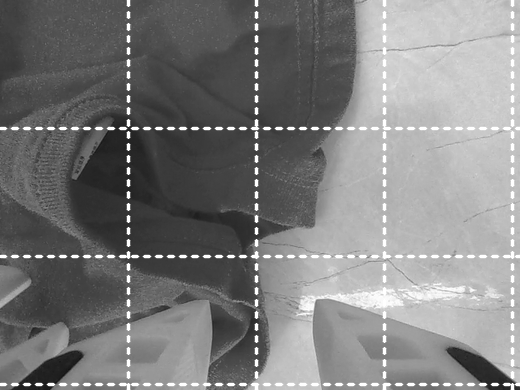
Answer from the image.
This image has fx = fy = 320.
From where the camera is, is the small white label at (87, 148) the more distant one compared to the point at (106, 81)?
nope
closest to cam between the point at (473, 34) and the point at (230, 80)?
the point at (473, 34)
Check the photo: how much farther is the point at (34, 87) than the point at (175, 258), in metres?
0.046 meters
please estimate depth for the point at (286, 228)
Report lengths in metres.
0.140 meters
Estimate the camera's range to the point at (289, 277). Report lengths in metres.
0.149 meters
